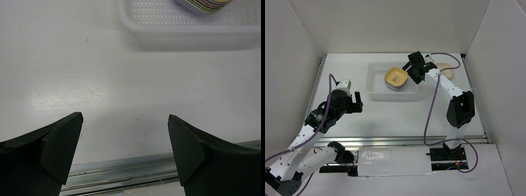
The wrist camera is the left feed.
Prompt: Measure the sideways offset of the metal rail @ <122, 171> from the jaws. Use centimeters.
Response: left 1.2 centimeters

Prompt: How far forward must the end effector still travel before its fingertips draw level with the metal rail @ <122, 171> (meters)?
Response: 0.019 meters

